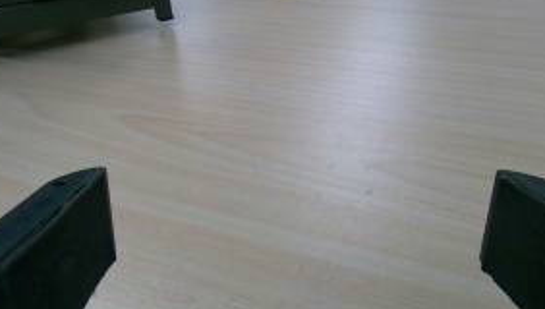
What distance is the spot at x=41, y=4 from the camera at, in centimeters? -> 36.7
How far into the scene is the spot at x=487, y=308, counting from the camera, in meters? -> 0.167
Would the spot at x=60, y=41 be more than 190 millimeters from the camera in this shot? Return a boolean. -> True
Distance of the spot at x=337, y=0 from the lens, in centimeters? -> 47.5
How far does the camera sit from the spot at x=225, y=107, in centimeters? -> 29.7
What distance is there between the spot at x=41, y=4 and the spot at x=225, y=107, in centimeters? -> 21.3
